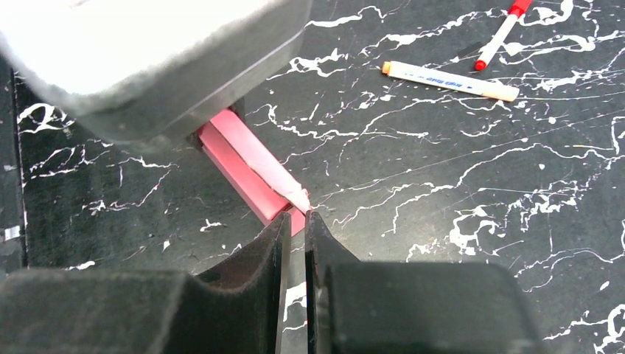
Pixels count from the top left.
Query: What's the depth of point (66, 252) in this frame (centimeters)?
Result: Approximately 23.3 cm.
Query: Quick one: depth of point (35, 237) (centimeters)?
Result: Approximately 23.4 cm.
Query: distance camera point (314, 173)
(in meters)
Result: Approximately 0.260 m.
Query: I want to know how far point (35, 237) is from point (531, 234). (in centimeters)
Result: Approximately 38.3 cm.
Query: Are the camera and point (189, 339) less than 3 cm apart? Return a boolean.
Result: False
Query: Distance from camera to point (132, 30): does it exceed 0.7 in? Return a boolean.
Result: True
